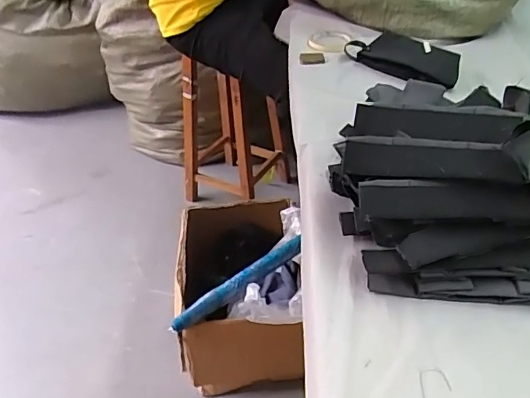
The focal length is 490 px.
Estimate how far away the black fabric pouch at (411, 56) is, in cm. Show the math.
Edge pixels: (349, 43), (457, 78)
Physical size: about 21.5 cm
Apparent size = sqrt((457 - 349)^2 + (78 - 43)^2) = 114 px
Distance from the camera = focal length * physical size / apparent size = 490 * 21.5 / 114 = 92.4 cm
